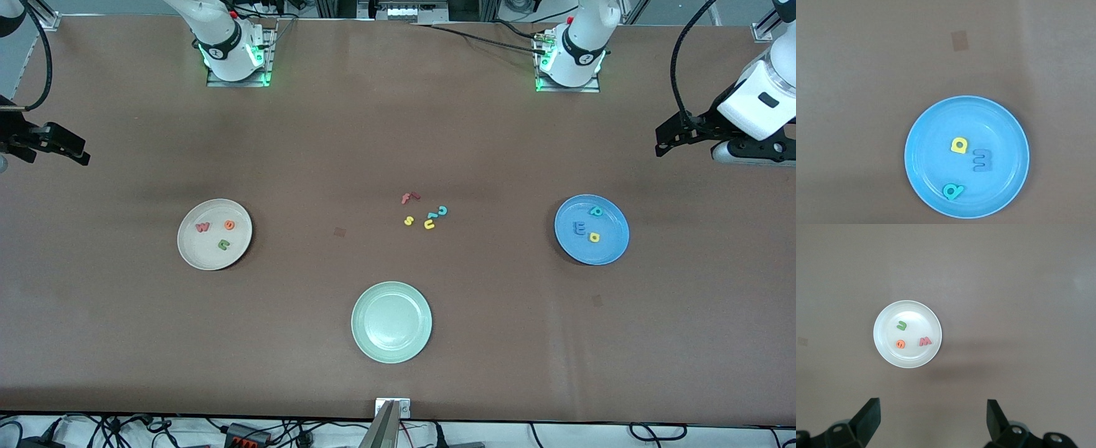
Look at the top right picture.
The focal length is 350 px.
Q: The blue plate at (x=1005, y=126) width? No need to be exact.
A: 8 inches
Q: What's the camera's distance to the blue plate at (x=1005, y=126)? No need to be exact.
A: 22 inches
